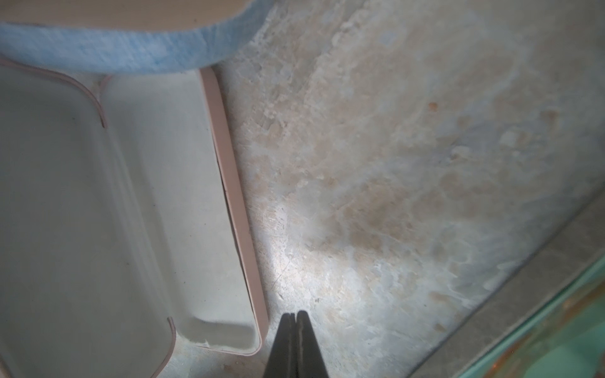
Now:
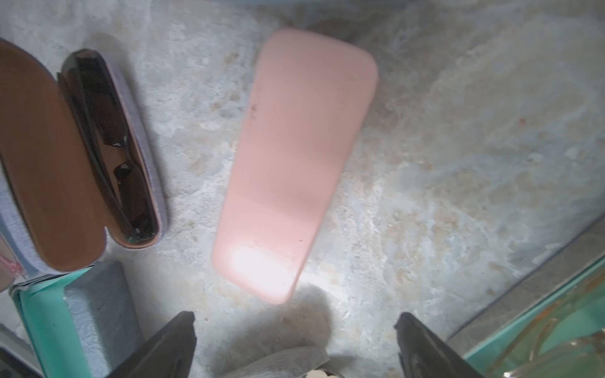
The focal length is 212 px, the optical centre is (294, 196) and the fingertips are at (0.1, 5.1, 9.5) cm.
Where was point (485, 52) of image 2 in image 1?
[365, 21]
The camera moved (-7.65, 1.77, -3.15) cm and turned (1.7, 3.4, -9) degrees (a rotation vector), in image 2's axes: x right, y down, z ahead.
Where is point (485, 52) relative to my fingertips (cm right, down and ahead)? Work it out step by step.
Match in image 1: (365, 21)
Lens distortion: small
With the camera's turn undone = (365, 21) rotated by (-1.7, -3.4, 9) degrees = (375, 46)
Shift in x = 375 − 485 = -110 px
Pixels from centre = 375 − 294 = 81 px
Depth = (focal length × move right − pixels from centre × move ahead) / shift = (212 × (-7.65) − 81 × (-3.15)) / (-110) = (-1621.8 − (-255.15)) / (-110) = -1366.65 / (-110) = 12.4 cm
Right of the camera ≈ 11.2 cm
Down from the camera ≈ -7.9 cm
From the fingertips = (right, down, depth) − fingertips = (11.2, -7.9, 12.4) − (0.1, 5.1, 9.5) = (11.1, -13.0, 2.9) cm
Is that point where the fingertips would close? no
